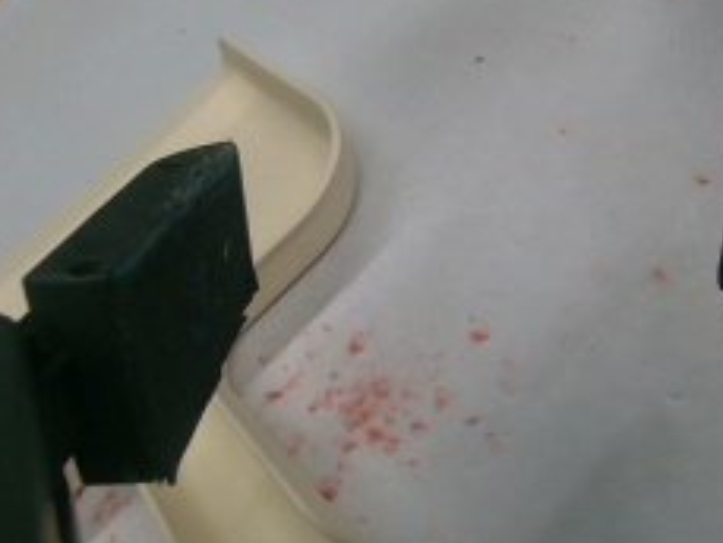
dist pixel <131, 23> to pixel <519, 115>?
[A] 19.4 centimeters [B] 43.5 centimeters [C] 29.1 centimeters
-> A
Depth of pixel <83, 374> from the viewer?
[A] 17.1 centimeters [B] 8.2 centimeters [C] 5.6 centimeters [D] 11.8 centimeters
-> B
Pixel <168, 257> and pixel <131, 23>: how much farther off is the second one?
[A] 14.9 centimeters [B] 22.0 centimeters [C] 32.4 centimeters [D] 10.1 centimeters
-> B
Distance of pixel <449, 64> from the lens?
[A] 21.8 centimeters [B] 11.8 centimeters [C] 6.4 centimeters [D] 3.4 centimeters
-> A
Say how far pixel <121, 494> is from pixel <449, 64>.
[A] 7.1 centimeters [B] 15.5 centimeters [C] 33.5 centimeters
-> B
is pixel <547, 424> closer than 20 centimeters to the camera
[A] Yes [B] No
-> A
